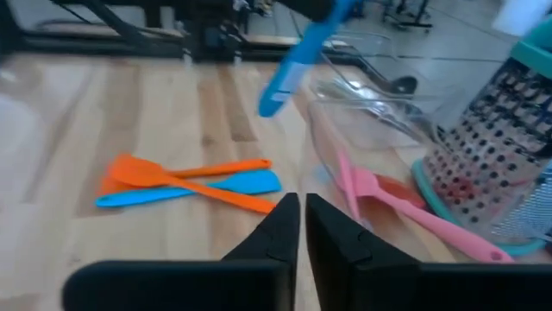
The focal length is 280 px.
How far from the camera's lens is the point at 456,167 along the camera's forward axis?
1.097ft

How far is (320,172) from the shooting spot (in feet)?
1.310

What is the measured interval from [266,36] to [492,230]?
649 mm

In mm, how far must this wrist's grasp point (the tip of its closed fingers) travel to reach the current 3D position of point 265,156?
299

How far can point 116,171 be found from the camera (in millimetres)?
328

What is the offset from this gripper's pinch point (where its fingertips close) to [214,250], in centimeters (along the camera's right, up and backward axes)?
(-7.5, -7.7, -17.6)

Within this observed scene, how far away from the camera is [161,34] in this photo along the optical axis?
63.4cm

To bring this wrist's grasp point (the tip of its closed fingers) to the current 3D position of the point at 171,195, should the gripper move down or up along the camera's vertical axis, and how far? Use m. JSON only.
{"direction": "down", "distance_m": 0.026}

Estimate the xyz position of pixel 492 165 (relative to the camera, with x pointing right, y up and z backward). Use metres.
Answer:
(0.226, -0.008, -0.292)

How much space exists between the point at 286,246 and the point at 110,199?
0.304m

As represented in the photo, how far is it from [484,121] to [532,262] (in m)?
0.183

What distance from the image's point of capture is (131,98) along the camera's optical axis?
0.464 metres

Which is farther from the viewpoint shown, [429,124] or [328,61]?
[328,61]

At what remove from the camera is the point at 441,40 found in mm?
4132

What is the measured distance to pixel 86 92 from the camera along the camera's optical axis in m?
0.460

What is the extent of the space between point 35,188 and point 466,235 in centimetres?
43.0

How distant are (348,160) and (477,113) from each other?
172mm

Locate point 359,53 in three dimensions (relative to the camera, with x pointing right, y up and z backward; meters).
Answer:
(0.202, 0.258, -0.692)

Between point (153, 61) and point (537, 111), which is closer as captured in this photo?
point (537, 111)

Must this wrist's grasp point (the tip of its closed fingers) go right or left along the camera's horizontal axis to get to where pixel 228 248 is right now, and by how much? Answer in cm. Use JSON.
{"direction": "left", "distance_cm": 6.1}

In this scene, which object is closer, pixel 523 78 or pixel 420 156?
pixel 523 78

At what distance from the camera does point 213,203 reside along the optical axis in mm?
329

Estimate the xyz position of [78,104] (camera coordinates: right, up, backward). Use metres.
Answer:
(-0.308, 0.081, -0.431)

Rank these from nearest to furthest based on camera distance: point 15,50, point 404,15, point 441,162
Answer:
1. point 441,162
2. point 15,50
3. point 404,15

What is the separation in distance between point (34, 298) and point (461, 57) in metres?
4.544

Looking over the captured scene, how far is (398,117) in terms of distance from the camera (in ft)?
1.780

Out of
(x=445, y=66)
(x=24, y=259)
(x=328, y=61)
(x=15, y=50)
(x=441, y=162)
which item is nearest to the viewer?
(x=24, y=259)
